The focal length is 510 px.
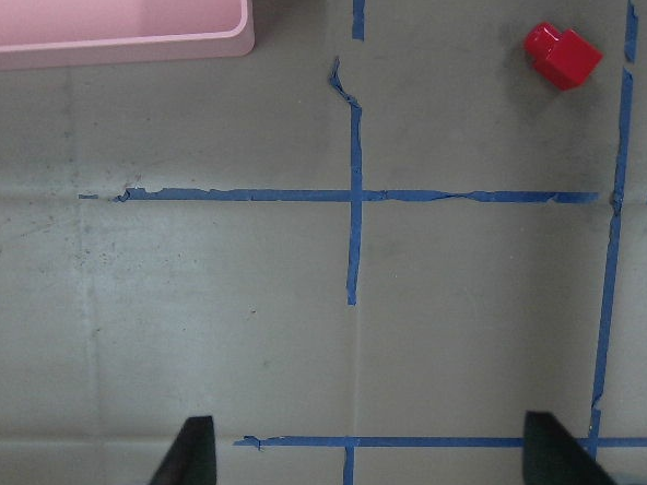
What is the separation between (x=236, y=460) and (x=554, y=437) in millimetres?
429

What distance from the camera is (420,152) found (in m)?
0.45

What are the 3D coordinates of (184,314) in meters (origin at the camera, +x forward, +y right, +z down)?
(0.473, -0.130, 0.067)

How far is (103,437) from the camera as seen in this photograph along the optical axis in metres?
0.49

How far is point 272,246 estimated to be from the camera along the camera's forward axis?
464 mm

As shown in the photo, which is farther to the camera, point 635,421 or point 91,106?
point 635,421

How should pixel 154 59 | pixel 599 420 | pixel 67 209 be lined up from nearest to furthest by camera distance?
pixel 154 59 → pixel 67 209 → pixel 599 420

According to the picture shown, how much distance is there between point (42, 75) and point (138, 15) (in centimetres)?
9.9

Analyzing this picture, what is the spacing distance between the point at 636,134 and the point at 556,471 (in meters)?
0.42

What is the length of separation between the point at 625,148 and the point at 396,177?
8.15 inches

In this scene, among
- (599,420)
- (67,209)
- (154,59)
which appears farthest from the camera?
(599,420)

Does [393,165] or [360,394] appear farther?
[360,394]

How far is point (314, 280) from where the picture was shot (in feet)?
1.54

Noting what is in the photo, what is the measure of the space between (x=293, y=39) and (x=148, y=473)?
43.1 centimetres

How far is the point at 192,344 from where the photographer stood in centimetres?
47.8

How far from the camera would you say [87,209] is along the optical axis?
0.46 m

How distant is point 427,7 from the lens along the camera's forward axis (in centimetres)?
43.2

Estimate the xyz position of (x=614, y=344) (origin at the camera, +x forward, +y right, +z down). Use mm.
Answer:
(479, 277, 97)

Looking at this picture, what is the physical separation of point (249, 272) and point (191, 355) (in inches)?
3.85

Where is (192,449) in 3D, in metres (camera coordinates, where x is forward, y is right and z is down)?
(0.125, -0.032, 0.051)

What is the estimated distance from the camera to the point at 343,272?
468 millimetres

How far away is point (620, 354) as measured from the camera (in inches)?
18.91

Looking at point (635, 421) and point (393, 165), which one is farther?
point (635, 421)
